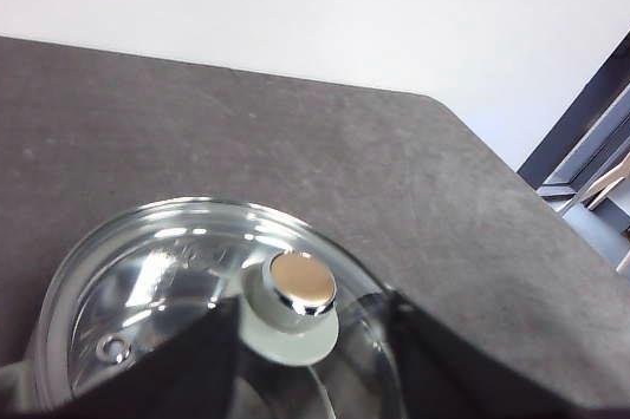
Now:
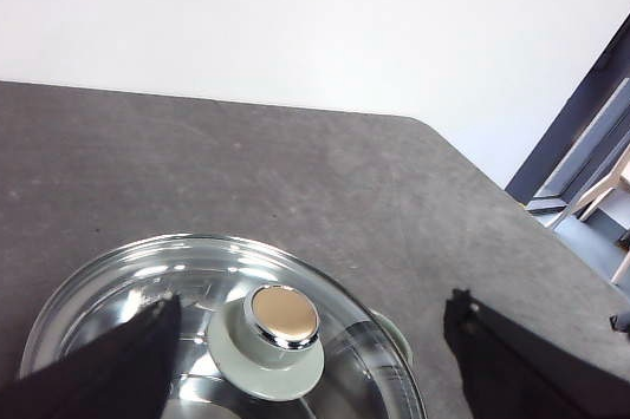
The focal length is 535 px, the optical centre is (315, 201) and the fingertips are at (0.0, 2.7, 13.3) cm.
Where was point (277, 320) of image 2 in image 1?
[296, 285]
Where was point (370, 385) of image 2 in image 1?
[380, 358]
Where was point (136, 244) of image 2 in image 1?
[155, 205]
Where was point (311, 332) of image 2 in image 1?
[328, 299]
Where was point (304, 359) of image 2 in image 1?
[319, 326]
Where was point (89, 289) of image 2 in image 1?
[107, 247]
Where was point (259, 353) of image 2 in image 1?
[276, 317]
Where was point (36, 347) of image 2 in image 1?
[54, 301]
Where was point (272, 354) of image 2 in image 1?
[288, 319]
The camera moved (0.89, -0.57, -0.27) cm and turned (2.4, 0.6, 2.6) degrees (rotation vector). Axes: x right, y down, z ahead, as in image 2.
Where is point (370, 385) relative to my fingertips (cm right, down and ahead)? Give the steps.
Same point in image 1: (380, 358)
Lens distortion: small
Corrected for the turn = (380, 358) rotated by (-2.4, -0.6, -2.6) degrees = (383, 379)
Shift in x = 383 - 370 = 13 px
Pixels from centre = 383 - 315 = 68 px
Depth = (focal length · move right - pixels from centre · move ahead) / shift = (535 · 0.89 - 68 · (-0.27)) / 13 = (476.15 - (-18.36)) / 13 = 494.51 / 13 = 38.0 cm
Right of the camera = (x - centre x) · depth / focal length = (370 - 315) · 38.0 / 535 = 3.9 cm
Down from the camera = (y - centre y) · depth / focal length = (385 - 201) · 38.0 / 535 = 13.1 cm
From the fingertips = (right, down, depth) - fingertips = (3.9, 13.1, 38.0) - (0.0, 2.7, 13.3) = (3.9, 10.4, 24.7) cm
Between the fingers? no
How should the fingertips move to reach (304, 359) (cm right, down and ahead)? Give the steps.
Same point in image 1: (319, 326)
Lens distortion: small
Corrected for the turn = (319, 326) rotated by (-2.4, -0.6, -2.6) degrees = (320, 350)
Shift in x = 320 - 304 = 16 px
Pixels from centre = 320 - 315 = 5 px
Depth = (focal length · move right - pixels from centre · move ahead) / shift = (535 · 0.89 - 5 · (-0.27)) / 16 = (476.15 - (-1.35)) / 16 = 477.5 / 16 = 29.8 cm
Right of the camera = (x - centre x) · depth / focal length = (304 - 315) · 29.8 / 535 = -0.6 cm
Down from the camera = (y - centre y) · depth / focal length = (359 - 201) · 29.8 / 535 = 8.8 cm
From the fingertips = (right, down, depth) - fingertips = (-0.6, 8.8, 29.8) - (0.0, 2.7, 13.3) = (-0.6, 6.1, 16.5) cm
Between the fingers? no
